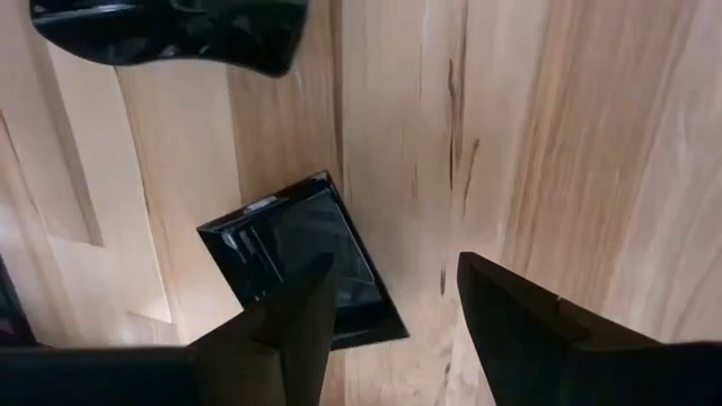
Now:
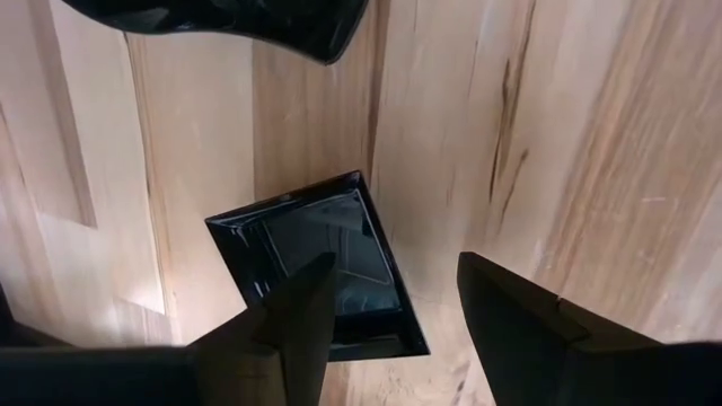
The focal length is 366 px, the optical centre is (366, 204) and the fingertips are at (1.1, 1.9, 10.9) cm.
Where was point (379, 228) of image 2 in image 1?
[351, 224]
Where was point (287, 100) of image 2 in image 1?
[261, 112]
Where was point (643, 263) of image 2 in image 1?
[596, 236]
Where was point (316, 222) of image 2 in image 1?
[299, 224]
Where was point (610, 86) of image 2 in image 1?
[543, 76]
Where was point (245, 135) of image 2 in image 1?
[228, 148]
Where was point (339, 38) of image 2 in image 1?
[287, 55]
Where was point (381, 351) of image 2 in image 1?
[366, 338]
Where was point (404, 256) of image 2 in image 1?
[380, 249]
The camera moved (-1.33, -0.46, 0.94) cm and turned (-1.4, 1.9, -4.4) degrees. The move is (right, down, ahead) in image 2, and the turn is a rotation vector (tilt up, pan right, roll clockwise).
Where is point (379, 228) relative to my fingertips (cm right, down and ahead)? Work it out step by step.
Match in image 1: (351, 224)
Lens distortion: small
Without the rotation = (351, 224) rotated by (1.4, -1.9, 4.4) degrees = (338, 213)
Shift in x = 338 - 379 = -41 px
Pixels from centre = 338 - 366 = -28 px
Depth = (focal length * move right - pixels from centre * move ahead) / shift = (366 * (-1.33) - (-28) * 0.94) / (-41) = (-486.78 - (-26.32)) / (-41) = -460.46 / (-41) = 11.2 cm
Right of the camera = (x - centre x) * depth / focal length = (379 - 366) * 11.2 / 366 = 0.4 cm
Down from the camera = (y - centre y) * depth / focal length = (228 - 204) * 11.2 / 366 = 0.7 cm
Offset = (right, down, depth) - fingertips = (0.4, 0.7, 11.2) - (1.1, 1.9, 10.9) = (-0.7, -1.2, 0.3) cm
Between the fingers? maybe
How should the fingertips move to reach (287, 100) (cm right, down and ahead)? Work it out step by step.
Match in image 1: (261, 112)
Lens distortion: small
Without the rotation = (261, 112) rotated by (1.4, -1.9, 4.4) degrees = (255, 93)
Shift in x = 255 - 287 = -32 px
Pixels from centre = 255 - 366 = -111 px
Depth = (focal length * move right - pixels from centre * move ahead) / shift = (366 * (-1.33) - (-111) * 0.94) / (-32) = (-486.78 - (-104.34)) / (-32) = -382.44 / (-32) = 12.0 cm
Right of the camera = (x - centre x) * depth / focal length = (287 - 366) * 12.0 / 366 = -2.6 cm
Down from the camera = (y - centre y) * depth / focal length = (100 - 204) * 12.0 / 366 = -3.4 cm
Offset = (right, down, depth) - fingertips = (-2.6, -3.4, 12.0) - (1.1, 1.9, 10.9) = (-3.7, -5.3, 1.1) cm
Between the fingers? no
